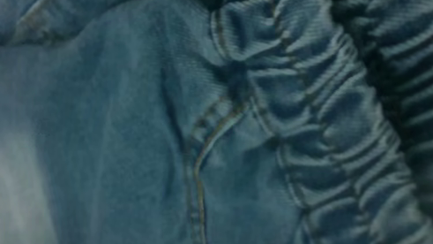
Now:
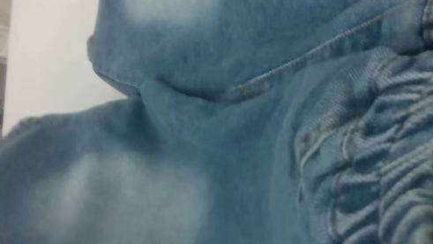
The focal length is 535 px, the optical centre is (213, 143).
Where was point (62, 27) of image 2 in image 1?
out of view
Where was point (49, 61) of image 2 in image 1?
out of view
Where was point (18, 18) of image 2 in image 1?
out of view
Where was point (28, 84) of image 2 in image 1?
out of view
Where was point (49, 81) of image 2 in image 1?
out of view
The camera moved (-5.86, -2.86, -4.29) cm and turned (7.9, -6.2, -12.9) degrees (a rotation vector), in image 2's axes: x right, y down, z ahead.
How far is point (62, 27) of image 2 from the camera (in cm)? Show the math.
Match in image 1: out of view, so can't triangulate
Estimated depth: about 73.1 cm
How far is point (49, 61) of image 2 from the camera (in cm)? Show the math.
Match in image 1: out of view, so can't triangulate
Estimated depth: about 76.6 cm
